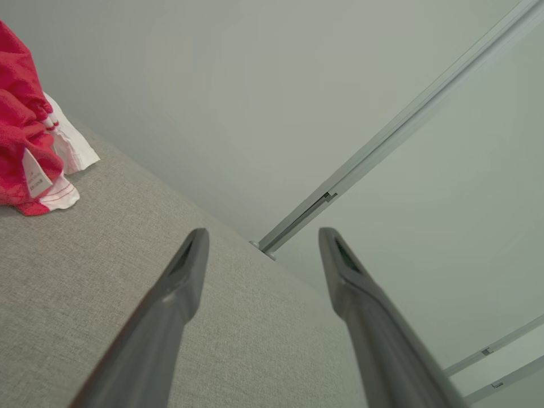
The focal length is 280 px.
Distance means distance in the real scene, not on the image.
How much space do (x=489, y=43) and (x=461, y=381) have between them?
1220 mm

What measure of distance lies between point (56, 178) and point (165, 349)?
0.827 feet

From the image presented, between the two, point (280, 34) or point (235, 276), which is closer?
point (235, 276)

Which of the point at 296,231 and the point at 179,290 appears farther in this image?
the point at 296,231

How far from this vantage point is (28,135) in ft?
0.659

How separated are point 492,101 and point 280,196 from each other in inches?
22.78

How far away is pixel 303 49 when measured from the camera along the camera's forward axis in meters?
0.608

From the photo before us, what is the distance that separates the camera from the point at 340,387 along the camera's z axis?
360mm

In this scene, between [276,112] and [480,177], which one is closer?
[276,112]

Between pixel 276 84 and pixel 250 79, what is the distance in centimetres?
5.9

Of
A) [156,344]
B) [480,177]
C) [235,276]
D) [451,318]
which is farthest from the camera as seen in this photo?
[451,318]

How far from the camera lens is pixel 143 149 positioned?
67.7cm

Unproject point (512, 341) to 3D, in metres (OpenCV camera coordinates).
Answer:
(0.984, 0.561, 1.076)

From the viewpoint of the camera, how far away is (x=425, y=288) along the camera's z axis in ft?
3.125

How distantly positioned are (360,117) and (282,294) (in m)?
0.476

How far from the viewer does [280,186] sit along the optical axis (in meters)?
0.751

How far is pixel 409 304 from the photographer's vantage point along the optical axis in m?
0.981

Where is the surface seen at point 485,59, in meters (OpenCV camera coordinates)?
(0.488, -0.331, 0.629)

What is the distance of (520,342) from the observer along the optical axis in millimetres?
1052

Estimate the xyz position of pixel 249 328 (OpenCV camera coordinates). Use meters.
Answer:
(-0.026, 0.144, 0.314)

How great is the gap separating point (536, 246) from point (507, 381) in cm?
54.9

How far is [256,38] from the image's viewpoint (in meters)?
0.593

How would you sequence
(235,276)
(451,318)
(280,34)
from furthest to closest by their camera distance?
(451,318) > (280,34) > (235,276)
